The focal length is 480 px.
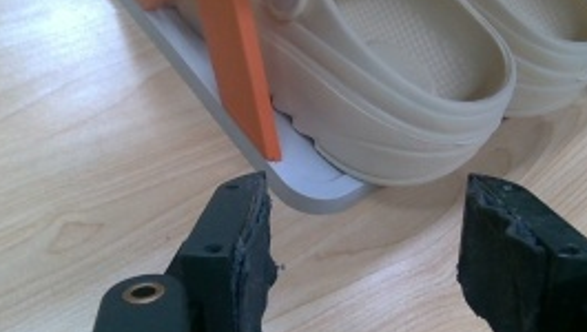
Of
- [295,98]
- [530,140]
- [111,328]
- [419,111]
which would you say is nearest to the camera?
[111,328]

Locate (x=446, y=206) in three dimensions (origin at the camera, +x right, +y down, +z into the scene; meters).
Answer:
(0.076, 0.021, 0.236)

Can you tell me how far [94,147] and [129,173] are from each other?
20mm

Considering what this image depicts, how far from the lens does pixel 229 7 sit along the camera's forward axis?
0.621 feet

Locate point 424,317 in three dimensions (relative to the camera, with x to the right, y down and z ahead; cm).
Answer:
(5.5, 6.4, 19.6)

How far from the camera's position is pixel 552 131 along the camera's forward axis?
0.956 ft

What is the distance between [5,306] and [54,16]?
0.504ft

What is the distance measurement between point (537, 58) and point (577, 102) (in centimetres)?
10.9

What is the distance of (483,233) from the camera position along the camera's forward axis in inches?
3.63

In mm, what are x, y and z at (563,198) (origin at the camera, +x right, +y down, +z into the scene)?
(150, 18, 258)

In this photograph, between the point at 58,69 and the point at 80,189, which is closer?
the point at 80,189

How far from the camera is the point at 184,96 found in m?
0.24

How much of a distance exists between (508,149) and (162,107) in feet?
0.62

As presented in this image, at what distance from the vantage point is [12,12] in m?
0.25

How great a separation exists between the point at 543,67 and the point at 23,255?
243 mm

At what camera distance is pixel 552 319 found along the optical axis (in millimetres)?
72

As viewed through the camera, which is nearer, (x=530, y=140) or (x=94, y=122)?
(x=94, y=122)

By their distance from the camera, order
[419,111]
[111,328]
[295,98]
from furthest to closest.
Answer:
1. [295,98]
2. [419,111]
3. [111,328]

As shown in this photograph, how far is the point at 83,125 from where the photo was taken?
8.59 inches

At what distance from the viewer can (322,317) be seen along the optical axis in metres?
0.19

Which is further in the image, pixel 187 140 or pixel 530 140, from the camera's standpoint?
pixel 530 140

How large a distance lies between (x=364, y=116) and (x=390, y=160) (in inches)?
0.88

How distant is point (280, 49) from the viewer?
0.700 ft
